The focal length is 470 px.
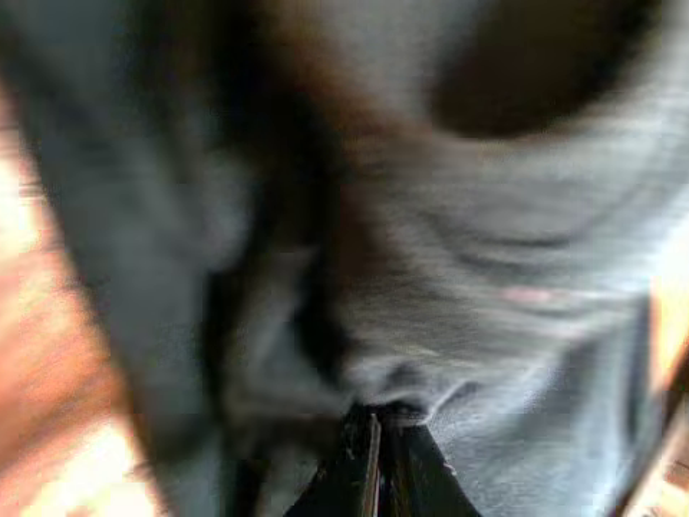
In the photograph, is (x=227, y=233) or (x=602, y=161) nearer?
(x=227, y=233)

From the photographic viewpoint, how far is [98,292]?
0.268 feet

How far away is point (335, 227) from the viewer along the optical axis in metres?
0.103

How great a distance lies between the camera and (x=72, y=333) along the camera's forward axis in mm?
81

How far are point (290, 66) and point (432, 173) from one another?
0.039m

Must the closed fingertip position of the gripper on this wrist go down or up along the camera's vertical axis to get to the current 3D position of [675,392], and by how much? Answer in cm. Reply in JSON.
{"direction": "down", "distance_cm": 8.0}

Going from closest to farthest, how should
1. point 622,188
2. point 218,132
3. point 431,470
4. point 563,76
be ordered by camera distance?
point 431,470
point 218,132
point 563,76
point 622,188

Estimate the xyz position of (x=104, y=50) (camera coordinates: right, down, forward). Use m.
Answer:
(-0.036, -0.031, 0.073)

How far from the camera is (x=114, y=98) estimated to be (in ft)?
0.250

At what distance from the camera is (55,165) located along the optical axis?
0.074m

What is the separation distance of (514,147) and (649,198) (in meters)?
0.068

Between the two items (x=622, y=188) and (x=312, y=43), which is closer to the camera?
(x=312, y=43)

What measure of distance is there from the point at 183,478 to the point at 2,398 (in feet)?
0.130

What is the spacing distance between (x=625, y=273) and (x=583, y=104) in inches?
2.73

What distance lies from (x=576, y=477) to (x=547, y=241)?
131mm

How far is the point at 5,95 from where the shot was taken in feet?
0.223

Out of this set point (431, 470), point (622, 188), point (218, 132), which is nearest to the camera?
point (431, 470)

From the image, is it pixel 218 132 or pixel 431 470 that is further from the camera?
pixel 218 132

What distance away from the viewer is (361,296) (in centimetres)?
10.9

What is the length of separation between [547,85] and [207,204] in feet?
0.278

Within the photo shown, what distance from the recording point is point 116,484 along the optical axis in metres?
0.093

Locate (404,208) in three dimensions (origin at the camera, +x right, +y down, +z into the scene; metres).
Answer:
(0.014, -0.011, 0.108)

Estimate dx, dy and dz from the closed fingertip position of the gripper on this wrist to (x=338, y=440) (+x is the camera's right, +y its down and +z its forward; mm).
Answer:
(-9, -5, -20)

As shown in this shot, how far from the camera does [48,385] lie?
0.265 ft

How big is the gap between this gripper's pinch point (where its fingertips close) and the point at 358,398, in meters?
0.018

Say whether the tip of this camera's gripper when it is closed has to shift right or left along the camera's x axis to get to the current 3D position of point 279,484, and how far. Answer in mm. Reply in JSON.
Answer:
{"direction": "left", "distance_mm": 23}

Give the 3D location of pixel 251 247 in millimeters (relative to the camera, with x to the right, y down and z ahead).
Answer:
(-18, -2, 97)
